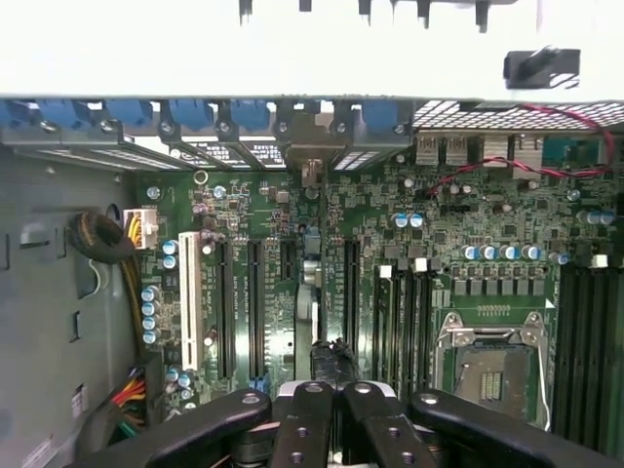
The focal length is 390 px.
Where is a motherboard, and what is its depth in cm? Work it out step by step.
Pixel: (436, 283)
Opposite edges: (142, 271), (559, 287)
Size in pixels = sqrt((559 - 142)^2 + (287 - 271)^2) = 417 px
True size ≈ 27.3 cm
Depth = focal length * true size / size in pixels = 390 * 27.3 / 417 = 25.5 cm
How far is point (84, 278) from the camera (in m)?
0.196
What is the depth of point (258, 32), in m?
0.091
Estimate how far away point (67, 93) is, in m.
0.092
